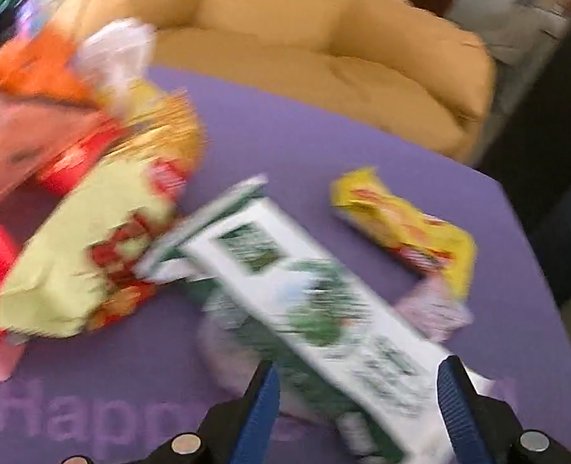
Seen from the camera, pixel (122,195) lies at a depth of 16.2 cm.
The range from the camera to pixel (100,118) is 18.7 cm.
Comparing how far pixel (550,309) and pixel (258,282) are from the camera, the farther is pixel (550,309).
Seen from the camera, of pixel (77,23) and pixel (461,153) the further one is pixel (461,153).
Pixel (32,371) appears at a camera distance of 14.1 cm.
